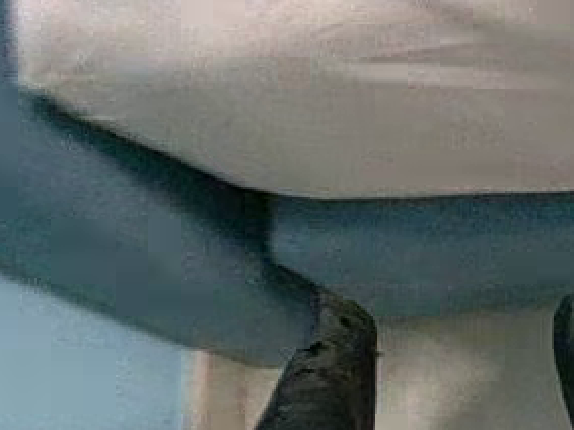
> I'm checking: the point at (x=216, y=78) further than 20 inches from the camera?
no
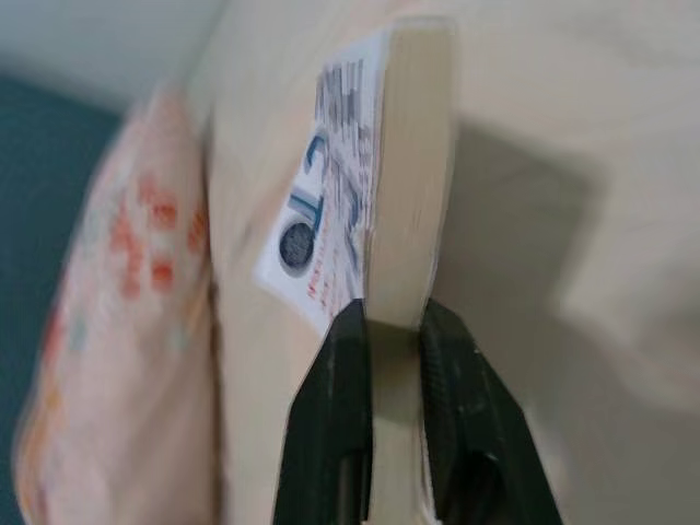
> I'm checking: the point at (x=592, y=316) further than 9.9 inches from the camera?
no
